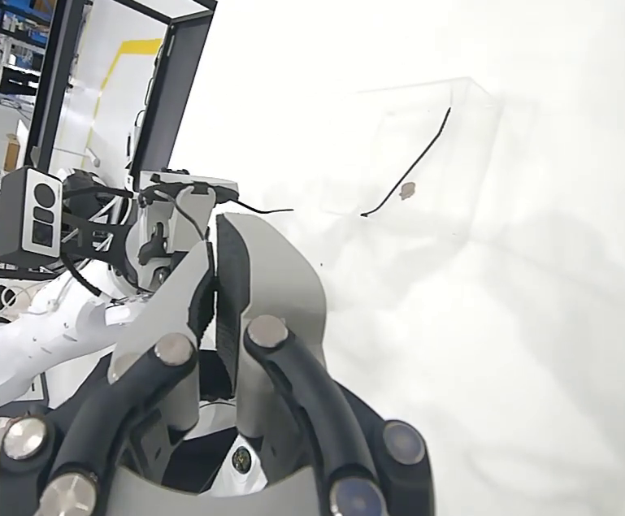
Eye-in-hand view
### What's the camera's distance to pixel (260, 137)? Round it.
Approximately 44 centimetres.

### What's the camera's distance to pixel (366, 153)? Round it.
Close to 34 centimetres.

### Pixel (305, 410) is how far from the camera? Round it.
8 centimetres, roughly.

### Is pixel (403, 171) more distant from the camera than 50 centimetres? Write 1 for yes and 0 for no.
0

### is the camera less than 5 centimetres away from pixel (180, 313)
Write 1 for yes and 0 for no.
0

